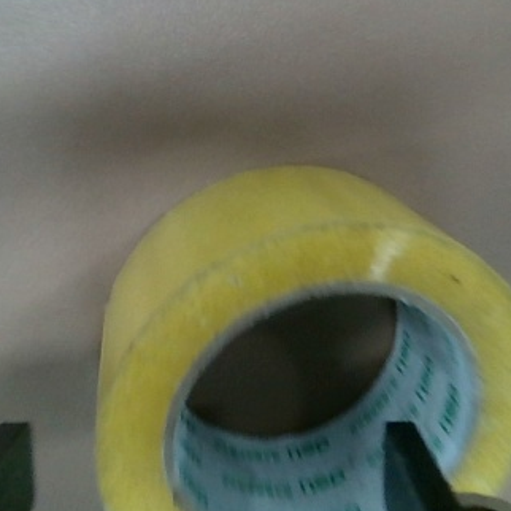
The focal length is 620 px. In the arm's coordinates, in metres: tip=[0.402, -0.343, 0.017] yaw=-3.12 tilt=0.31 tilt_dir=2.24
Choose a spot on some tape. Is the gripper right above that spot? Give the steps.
Tape: at (315, 365)
Spot straight below the gripper: (197, 379)
Error right in the image ≈ 0.038 m
Error up in the image ≈ -0.001 m
Image right, in the arm's axes = (cos(yaw), sin(yaw)) = (cos(-3.12), sin(-3.12)) = (-1.000, -0.022)
Image up, in the arm's axes = (-sin(yaw), cos(yaw)) = (0.022, -1.000)
Move = error right × image right + error up × image up = 0.038 × (-1.000, -0.022) + (-0.001) × (0.022, -1.000) = (-0.038, 0.000) m
Target = tip + move = (0.402, -0.343) + (-0.038, 0.000) = (0.364, -0.343) m
Length of the move = √((-0.038)² + 0.000²) = 0.038 m
Lined up (within 0.02 m)? 0.038 ≥ 0.02, so no
